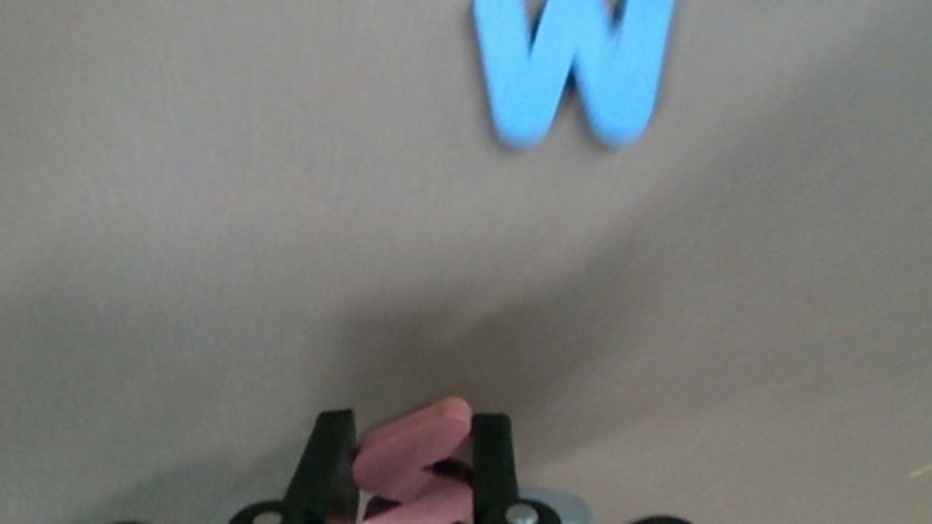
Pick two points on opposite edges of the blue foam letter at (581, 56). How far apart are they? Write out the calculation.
Real span ≈ 3.5 cm
Edge pixels: (483, 59), (663, 55)
Apparent span = √((663 − 483)² + (59 − 55)²) = 180 px
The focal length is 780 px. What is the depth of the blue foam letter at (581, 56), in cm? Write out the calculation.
Distance from the camera = focal length × real span ÷ apparent span = 780 × 3.5 ÷ 180 = 15.2 cm
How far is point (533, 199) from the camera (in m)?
0.16
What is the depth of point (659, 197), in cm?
16.4
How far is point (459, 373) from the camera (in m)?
0.17
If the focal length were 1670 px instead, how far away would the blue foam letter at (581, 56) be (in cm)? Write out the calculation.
Distance from the camera = focal length × real span ÷ apparent span = 1670 × 3.5 ÷ 180 = 32.5 cm
